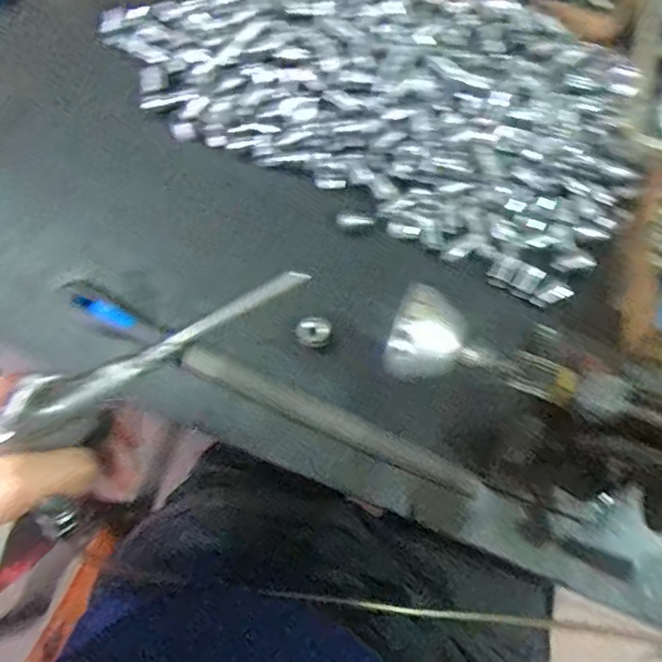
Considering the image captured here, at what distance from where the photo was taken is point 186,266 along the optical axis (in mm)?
628

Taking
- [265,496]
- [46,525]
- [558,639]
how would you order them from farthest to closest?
[558,639], [265,496], [46,525]

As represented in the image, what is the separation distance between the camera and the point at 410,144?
0.514m

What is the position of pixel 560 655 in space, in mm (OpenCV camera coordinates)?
(377, 534, 999)

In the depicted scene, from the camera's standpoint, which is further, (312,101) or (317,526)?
(317,526)

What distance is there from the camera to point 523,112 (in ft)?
1.657

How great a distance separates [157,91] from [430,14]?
0.255 meters

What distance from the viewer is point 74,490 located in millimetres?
306

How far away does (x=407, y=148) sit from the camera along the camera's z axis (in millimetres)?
510

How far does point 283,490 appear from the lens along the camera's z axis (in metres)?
0.585

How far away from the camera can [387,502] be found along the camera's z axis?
46.9cm

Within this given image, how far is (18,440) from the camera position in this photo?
0.280 meters

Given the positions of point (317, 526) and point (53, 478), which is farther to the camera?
point (317, 526)

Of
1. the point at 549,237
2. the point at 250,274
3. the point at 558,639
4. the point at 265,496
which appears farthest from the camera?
the point at 558,639

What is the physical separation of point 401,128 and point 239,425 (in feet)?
0.926

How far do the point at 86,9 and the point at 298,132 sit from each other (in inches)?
18.47

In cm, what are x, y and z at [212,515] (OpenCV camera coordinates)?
(-11.0, 17.1, 56.3)

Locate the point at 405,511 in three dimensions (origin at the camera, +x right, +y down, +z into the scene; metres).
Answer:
(0.057, 0.138, 0.463)

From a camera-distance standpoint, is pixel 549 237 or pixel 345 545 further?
pixel 345 545

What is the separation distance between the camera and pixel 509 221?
0.509 meters

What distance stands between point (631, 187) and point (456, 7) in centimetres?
22.1

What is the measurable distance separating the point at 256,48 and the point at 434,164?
19.0cm

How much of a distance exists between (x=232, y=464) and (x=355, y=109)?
34.7cm
